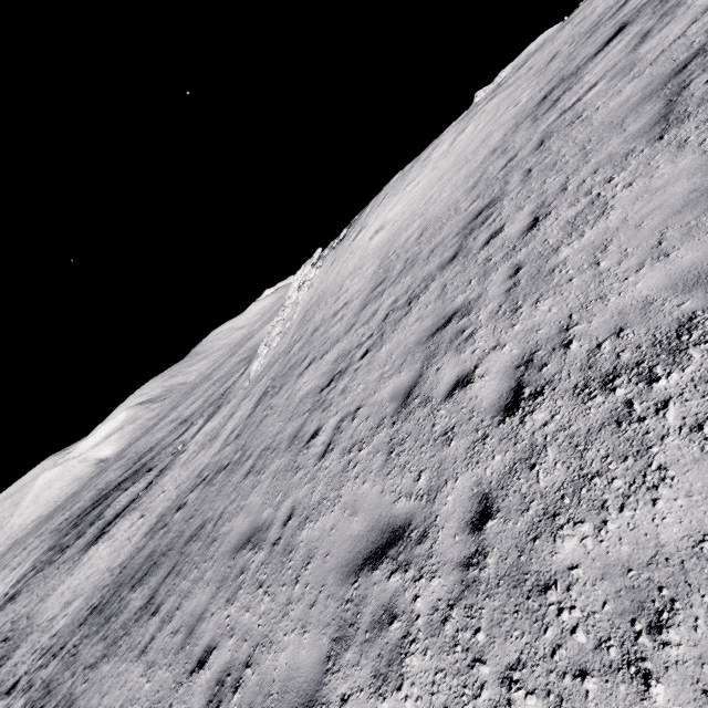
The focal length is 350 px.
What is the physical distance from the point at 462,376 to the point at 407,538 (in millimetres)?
2315

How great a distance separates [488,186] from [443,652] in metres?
10.6

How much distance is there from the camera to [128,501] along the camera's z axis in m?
31.1

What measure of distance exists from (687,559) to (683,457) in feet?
2.26

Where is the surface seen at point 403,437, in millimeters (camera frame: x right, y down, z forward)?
(736, 1249, 5293)

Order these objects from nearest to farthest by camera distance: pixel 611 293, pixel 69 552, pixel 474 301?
pixel 611 293 < pixel 474 301 < pixel 69 552

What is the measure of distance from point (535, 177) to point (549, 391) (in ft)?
20.9

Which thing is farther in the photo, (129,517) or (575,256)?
(129,517)

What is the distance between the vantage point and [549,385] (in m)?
3.83

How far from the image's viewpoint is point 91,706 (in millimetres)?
7766

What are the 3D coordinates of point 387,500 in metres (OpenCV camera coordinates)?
(0.44, 1.92, 4.63)

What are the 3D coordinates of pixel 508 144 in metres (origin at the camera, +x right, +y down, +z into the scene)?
(4.88, -6.63, 11.20)

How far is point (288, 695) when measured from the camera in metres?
3.80

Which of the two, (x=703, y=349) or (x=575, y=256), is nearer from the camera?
(x=703, y=349)

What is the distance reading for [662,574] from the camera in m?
2.19

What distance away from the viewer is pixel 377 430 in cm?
601

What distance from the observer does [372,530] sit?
14.7 ft

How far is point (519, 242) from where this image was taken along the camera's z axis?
6.55 meters

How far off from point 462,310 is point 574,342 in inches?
105

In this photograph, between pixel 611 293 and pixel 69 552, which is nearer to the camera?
pixel 611 293

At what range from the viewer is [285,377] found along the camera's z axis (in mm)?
14156

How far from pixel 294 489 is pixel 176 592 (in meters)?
4.42

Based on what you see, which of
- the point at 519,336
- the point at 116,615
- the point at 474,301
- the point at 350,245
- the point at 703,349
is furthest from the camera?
the point at 350,245
